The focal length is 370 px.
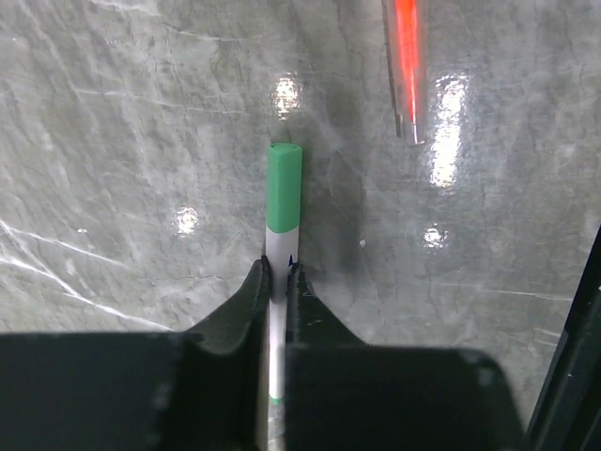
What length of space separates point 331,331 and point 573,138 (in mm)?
100

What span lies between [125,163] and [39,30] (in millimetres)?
52

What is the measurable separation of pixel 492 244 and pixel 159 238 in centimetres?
13.3

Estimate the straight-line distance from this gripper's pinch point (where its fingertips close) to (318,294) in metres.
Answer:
0.019

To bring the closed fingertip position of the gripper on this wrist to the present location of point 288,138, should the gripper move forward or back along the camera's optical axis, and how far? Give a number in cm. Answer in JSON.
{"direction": "back", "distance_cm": 1.9}

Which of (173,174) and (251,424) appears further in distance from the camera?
(173,174)

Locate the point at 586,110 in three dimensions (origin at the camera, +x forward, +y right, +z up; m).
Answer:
(0.111, 0.088, 0.036)

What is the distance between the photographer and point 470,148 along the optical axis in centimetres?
12.2

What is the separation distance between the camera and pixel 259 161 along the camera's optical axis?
135mm

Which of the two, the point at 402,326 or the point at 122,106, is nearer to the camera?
the point at 122,106

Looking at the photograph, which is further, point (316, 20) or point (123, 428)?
point (316, 20)

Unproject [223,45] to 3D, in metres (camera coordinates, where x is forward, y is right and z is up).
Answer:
(0.120, -0.025, 0.060)

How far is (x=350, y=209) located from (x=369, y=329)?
5.7 cm

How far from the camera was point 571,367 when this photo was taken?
0.151 meters

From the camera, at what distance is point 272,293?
10.8 cm

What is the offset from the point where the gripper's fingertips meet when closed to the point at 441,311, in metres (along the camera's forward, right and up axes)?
(0.001, 0.064, -0.017)

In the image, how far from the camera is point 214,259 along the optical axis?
15.7 centimetres

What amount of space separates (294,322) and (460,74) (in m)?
0.090

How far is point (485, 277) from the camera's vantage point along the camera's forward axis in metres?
0.141

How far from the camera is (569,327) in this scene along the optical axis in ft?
0.474

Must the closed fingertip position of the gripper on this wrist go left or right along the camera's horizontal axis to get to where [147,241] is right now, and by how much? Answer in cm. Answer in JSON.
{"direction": "left", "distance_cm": 6.0}

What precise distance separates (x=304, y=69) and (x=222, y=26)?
0.030 metres

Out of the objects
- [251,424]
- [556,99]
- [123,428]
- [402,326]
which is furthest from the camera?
[402,326]

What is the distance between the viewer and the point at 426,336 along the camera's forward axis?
0.515ft

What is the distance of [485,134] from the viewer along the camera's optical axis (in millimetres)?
119

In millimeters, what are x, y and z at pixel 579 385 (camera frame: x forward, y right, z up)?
(153, 118, -66)

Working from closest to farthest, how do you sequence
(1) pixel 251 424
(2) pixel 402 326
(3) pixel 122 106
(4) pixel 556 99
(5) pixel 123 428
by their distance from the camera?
(5) pixel 123 428 < (1) pixel 251 424 < (4) pixel 556 99 < (3) pixel 122 106 < (2) pixel 402 326
